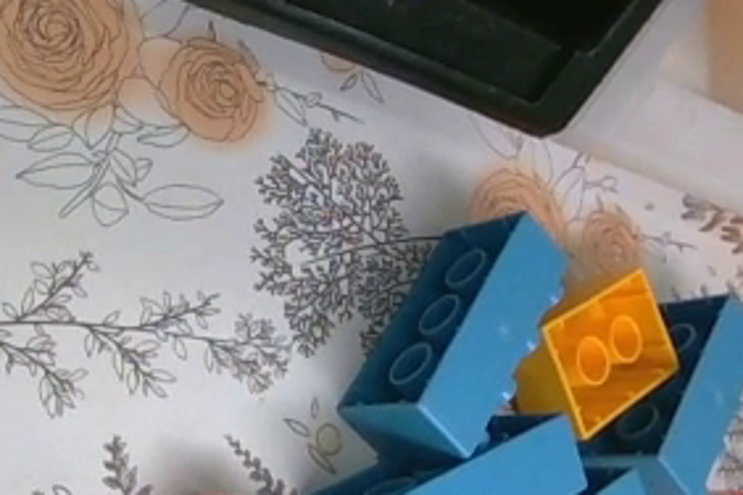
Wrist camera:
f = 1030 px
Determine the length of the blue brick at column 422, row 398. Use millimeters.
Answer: 69 millimeters.
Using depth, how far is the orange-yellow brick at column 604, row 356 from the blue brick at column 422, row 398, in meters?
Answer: 0.076 meters.
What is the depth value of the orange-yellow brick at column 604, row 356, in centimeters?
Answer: 28.2 centimeters.
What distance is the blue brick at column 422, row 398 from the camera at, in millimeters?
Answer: 230 millimeters.
